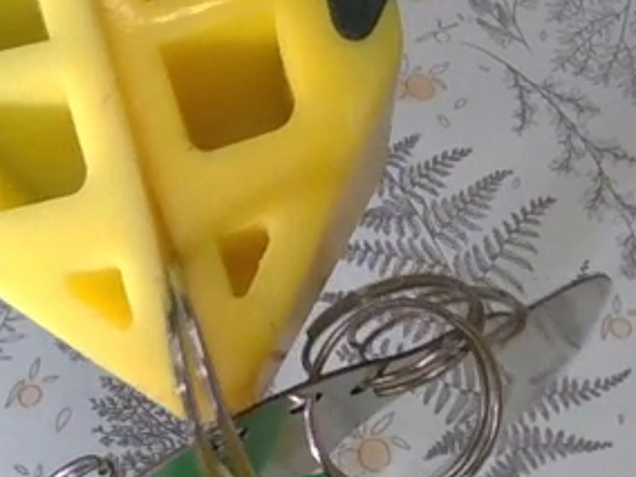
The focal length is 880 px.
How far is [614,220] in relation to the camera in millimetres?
330

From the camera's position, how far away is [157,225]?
77 millimetres

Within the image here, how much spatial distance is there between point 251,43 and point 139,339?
0.092 ft

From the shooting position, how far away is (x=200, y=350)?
77 mm

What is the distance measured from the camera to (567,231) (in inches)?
12.88

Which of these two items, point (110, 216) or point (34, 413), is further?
point (34, 413)

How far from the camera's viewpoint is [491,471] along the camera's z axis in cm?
28.0

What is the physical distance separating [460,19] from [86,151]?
330mm

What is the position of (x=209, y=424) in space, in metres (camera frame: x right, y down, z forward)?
(-0.010, 0.018, 0.083)

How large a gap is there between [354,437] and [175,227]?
21.7 centimetres

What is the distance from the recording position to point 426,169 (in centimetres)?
34.0

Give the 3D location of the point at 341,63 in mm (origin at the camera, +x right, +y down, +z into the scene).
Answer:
(2, -15, 77)

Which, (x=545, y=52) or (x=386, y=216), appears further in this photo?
(x=545, y=52)

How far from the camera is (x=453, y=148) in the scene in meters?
0.345

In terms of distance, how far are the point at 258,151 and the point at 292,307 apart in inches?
0.61

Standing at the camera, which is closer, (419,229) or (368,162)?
(368,162)

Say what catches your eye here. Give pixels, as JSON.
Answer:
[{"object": "polished silvery key", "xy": [547, 321]}]

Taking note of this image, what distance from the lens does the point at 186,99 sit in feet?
0.263
